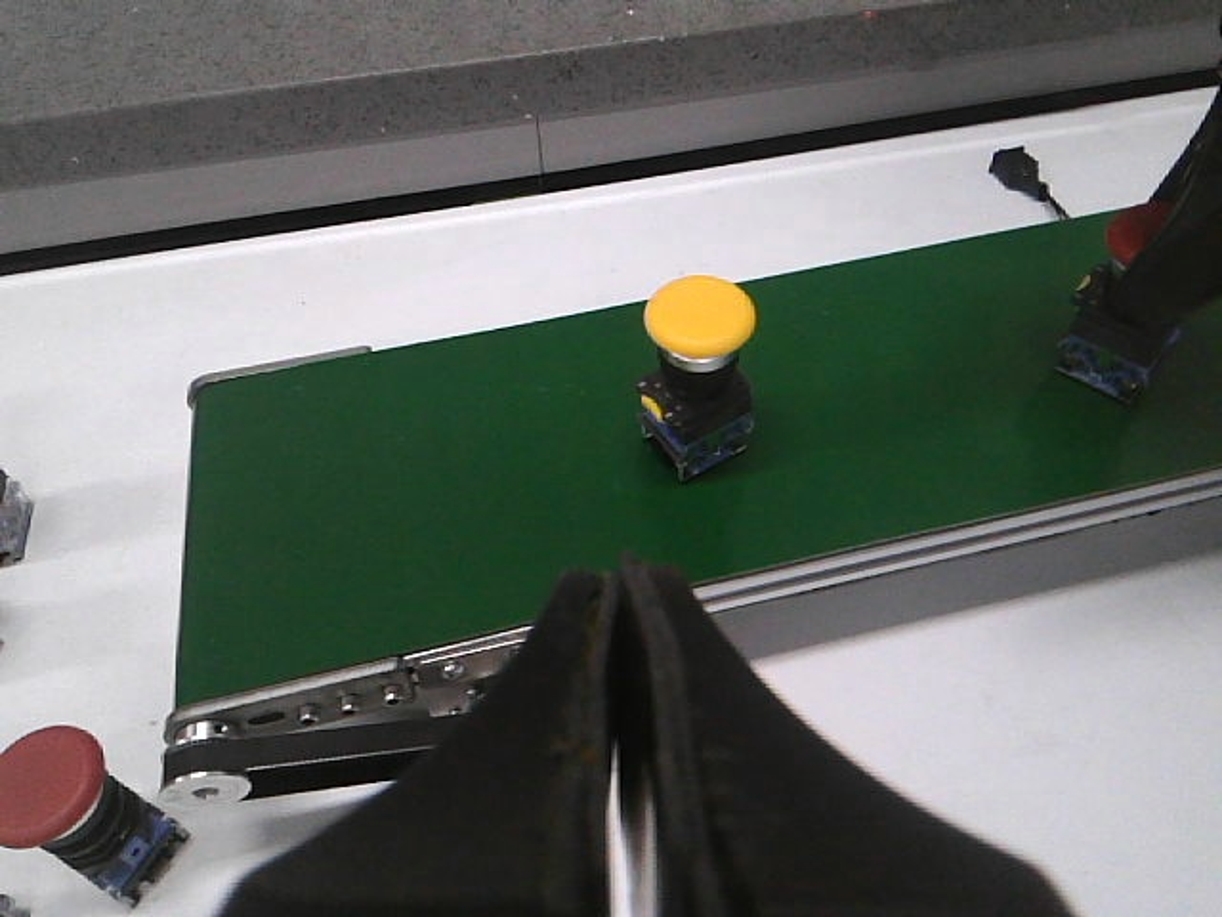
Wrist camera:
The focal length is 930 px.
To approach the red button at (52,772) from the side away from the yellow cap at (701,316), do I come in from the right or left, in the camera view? left
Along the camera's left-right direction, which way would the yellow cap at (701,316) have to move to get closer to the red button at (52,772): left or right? left
